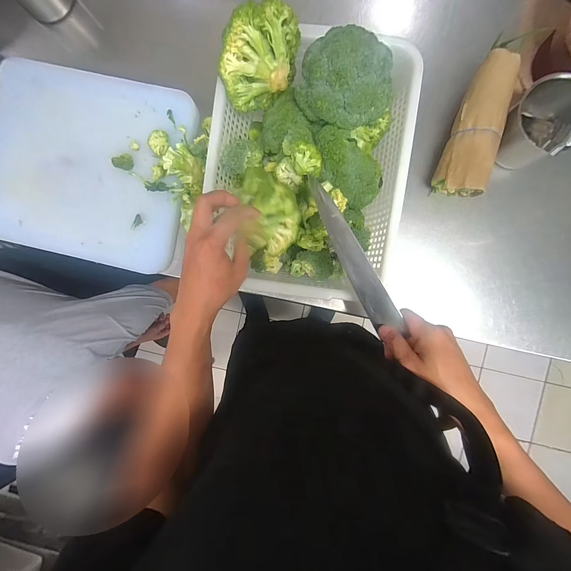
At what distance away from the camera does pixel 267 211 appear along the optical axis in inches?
14.22

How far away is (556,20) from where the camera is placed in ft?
1.526

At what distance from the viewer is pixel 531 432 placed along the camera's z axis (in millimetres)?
1294

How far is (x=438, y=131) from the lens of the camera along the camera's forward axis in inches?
20.36

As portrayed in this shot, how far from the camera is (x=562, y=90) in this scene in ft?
1.421

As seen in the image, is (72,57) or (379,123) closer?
(379,123)

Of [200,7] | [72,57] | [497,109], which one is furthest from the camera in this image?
[200,7]

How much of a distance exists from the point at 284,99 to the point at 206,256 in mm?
292

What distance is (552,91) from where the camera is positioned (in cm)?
44.5

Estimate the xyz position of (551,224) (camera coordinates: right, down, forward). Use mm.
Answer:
(486, -112, 502)

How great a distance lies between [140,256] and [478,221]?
0.636m

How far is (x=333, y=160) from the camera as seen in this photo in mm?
391

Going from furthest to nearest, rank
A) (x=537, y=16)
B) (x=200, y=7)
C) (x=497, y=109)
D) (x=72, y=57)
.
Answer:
(x=200, y=7) → (x=72, y=57) → (x=537, y=16) → (x=497, y=109)

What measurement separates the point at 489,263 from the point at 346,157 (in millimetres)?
346

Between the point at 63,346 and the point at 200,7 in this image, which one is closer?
the point at 63,346

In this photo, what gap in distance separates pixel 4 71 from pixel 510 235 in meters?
0.995

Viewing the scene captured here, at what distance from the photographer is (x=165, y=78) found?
72.8cm

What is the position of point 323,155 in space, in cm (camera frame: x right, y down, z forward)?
(5.5, -18.8, 39.8)

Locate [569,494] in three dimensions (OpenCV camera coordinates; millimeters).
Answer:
(1295, 955, 1256)

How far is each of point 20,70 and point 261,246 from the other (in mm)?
594

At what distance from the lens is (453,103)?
50.1 centimetres

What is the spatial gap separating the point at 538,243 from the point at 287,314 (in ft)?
3.536

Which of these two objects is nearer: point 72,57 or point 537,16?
point 537,16
